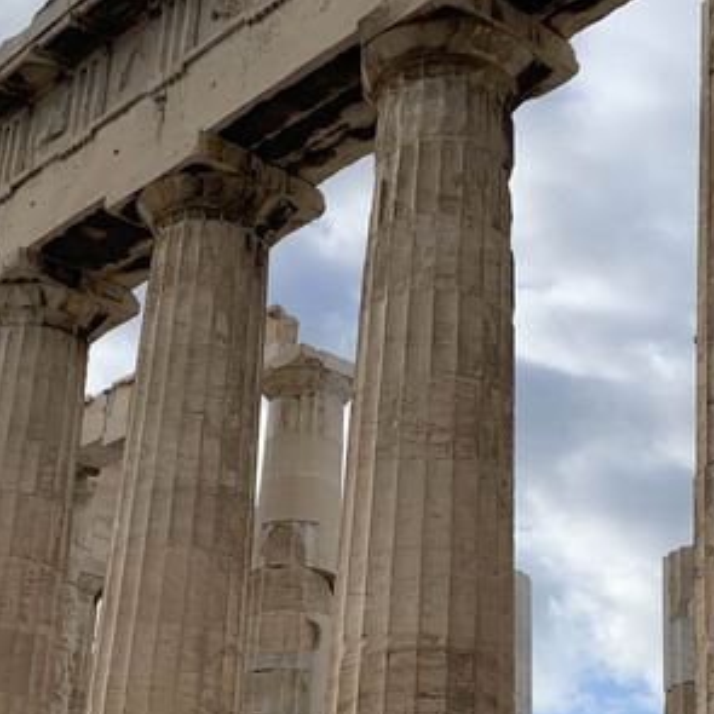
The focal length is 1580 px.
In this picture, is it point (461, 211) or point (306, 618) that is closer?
point (461, 211)

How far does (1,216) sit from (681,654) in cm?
1178

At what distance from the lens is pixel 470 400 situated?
14766 millimetres

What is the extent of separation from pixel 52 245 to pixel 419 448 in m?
9.12

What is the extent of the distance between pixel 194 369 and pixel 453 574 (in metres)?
5.58

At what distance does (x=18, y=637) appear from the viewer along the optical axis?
20552 mm

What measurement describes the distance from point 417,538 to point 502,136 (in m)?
4.59

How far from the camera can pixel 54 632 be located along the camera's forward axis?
2098 centimetres

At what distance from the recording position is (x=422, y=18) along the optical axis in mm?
16329

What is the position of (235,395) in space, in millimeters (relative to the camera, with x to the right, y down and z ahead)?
(-1424, 461, 18670)

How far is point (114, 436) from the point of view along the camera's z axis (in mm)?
31528

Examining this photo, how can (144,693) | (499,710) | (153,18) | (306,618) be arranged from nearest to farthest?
1. (499,710)
2. (144,693)
3. (153,18)
4. (306,618)

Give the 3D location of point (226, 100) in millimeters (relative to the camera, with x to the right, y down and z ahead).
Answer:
(-1552, -3038, 19088)

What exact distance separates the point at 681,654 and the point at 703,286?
38.7ft

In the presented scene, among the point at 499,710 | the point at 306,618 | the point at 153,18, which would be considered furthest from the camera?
the point at 306,618

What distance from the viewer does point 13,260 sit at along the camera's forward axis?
22151 millimetres

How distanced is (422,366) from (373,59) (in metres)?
3.67

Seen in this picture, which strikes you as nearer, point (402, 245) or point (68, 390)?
point (402, 245)

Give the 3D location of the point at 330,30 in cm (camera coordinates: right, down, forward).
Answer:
(-29, -358, 1770)

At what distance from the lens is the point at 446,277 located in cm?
1521

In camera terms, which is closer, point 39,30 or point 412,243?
point 412,243

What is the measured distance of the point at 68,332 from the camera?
22.5m

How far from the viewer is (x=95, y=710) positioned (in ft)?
55.4
